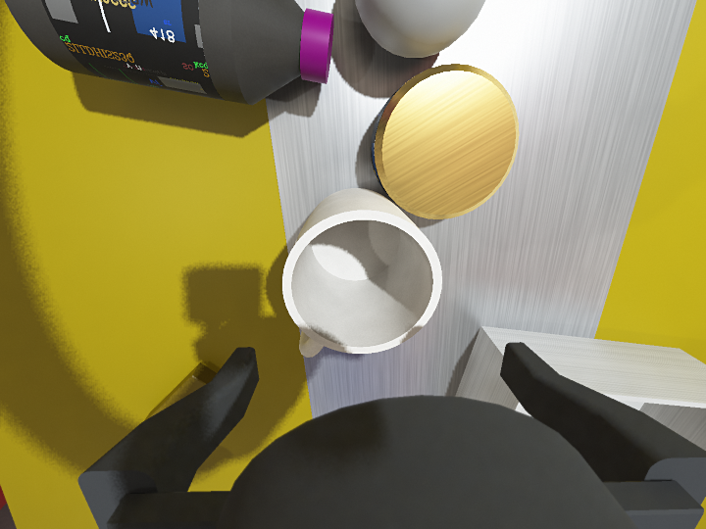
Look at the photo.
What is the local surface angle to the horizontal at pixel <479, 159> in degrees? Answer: 0
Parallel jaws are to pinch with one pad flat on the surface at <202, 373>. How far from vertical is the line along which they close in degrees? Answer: 90
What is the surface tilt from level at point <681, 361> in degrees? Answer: 90
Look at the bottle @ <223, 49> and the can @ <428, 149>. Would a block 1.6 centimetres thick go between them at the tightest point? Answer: Yep.
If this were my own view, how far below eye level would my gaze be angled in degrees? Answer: 68
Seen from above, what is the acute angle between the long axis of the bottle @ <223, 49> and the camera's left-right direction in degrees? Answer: 9
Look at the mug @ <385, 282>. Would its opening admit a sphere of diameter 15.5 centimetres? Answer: Nope.
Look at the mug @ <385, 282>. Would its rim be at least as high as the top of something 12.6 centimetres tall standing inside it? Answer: Nope.
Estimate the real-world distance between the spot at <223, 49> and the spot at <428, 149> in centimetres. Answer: 11.2
